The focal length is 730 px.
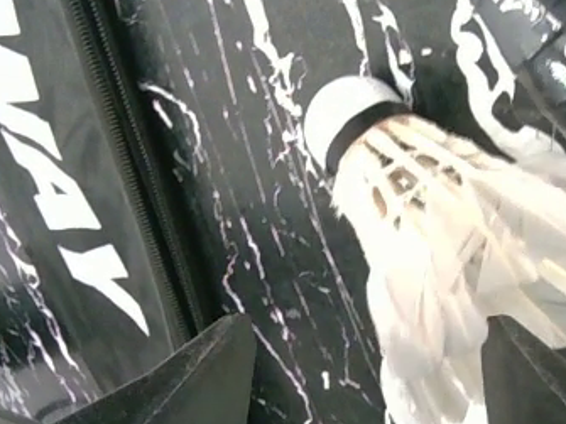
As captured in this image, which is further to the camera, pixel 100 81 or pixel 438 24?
pixel 100 81

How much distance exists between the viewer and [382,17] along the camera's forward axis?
7.27 inches

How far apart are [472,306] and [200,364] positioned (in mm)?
55

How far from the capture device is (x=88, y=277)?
0.35 meters

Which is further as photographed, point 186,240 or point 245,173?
point 186,240

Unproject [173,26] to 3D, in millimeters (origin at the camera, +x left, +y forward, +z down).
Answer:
(35, 244, -60)

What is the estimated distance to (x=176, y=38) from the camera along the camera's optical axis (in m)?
0.25

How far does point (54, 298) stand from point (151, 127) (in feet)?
0.58

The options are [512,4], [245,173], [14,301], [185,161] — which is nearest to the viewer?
[512,4]

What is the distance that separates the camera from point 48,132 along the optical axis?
314mm

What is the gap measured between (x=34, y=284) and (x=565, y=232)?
0.35 meters

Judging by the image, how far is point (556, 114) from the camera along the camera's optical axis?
0.13 meters

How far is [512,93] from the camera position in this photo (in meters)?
0.17

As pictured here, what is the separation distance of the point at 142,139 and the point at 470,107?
0.14 meters

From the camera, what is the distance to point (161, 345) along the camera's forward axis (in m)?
0.33

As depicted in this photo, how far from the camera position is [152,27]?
25.2 centimetres

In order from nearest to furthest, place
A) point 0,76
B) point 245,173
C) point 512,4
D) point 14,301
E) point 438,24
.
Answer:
point 512,4 < point 438,24 < point 245,173 < point 0,76 < point 14,301

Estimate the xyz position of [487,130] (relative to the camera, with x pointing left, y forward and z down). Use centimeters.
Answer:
(-5.1, 17.7, -2.0)

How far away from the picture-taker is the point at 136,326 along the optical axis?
1.122ft

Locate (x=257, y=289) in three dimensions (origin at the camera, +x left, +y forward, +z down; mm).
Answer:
(9, 277, 29)

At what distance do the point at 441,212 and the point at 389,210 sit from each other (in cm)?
1.4

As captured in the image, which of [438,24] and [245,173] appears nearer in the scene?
[438,24]
